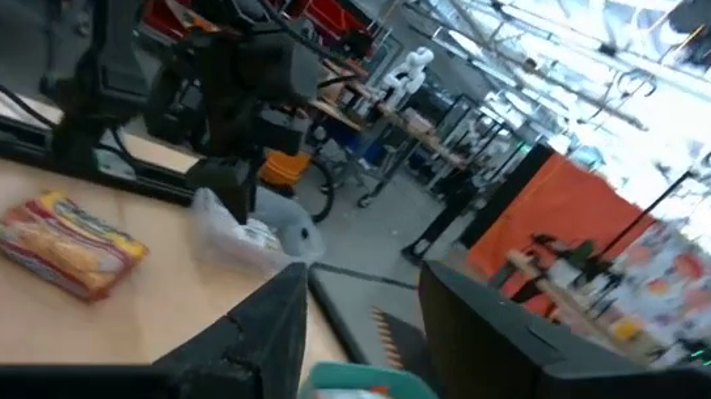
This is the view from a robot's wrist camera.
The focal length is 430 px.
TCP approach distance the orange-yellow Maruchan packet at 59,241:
27.6 cm
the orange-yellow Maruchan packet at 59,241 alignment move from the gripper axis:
left 26.7 cm / down 12.2 cm
